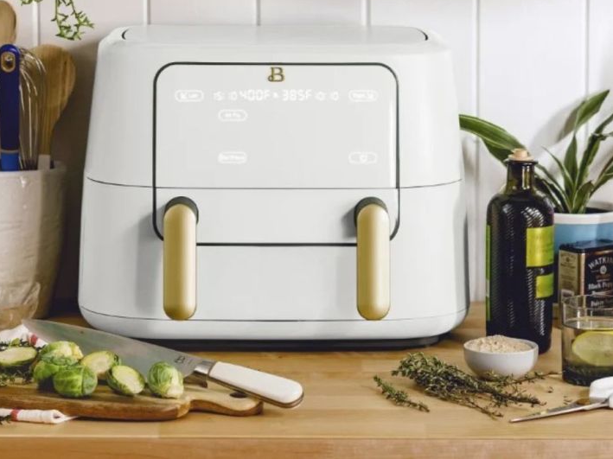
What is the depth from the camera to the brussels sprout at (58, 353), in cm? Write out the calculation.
Edges: (38, 353), (83, 354)
Physical size parallel to the image plane ≈ 4.1 cm
Apparent size = sqrt((83 - 38)^2 + (354 - 353)^2) = 45 px
Focal length ≈ 2000 px
Depth = focal length * physical size / apparent size = 2000 * 4.1 / 45 = 182.2 cm
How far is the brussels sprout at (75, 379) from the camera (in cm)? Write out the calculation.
Edges: (52, 381), (97, 381)
Physical size parallel to the image plane ≈ 4.1 cm
Apparent size = 97 - 52 = 45 px
Depth = focal length * physical size / apparent size = 2000 * 4.1 / 45 = 182.2 cm
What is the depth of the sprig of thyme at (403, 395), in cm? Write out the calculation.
Edges: (373, 378), (429, 411)
Physical size parallel to the image plane ≈ 6.0 cm
Apparent size = sqrt((429 - 373)^2 + (411 - 378)^2) = 65 px
Depth = focal length * physical size / apparent size = 2000 * 6.0 / 65 = 184.6 cm
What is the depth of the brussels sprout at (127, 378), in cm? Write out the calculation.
Edges: (106, 380), (143, 380)
Physical size parallel to the image plane ≈ 3.4 cm
Apparent size = 143 - 106 = 37 px
Depth = focal length * physical size / apparent size = 2000 * 3.4 / 37 = 183.8 cm
